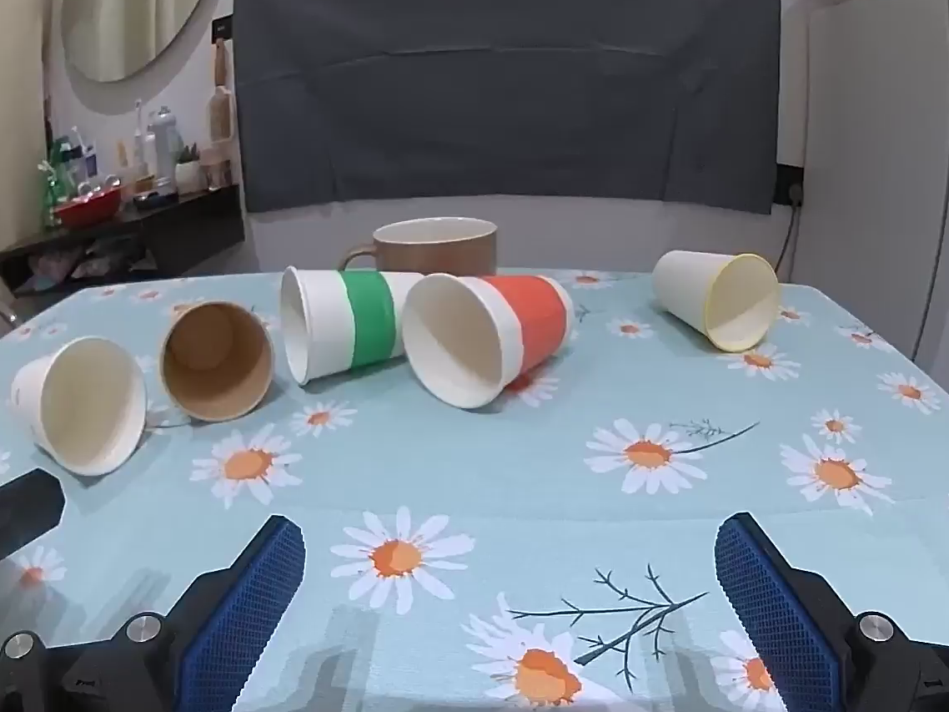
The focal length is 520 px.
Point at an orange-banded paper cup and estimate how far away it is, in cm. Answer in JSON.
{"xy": [474, 335], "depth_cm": 28.2}
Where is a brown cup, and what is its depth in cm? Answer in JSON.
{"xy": [451, 248], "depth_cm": 35.9}
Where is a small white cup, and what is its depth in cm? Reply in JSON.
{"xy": [729, 297], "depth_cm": 35.0}
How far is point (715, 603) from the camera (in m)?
0.164
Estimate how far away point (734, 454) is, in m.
0.246
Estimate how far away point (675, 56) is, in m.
0.825
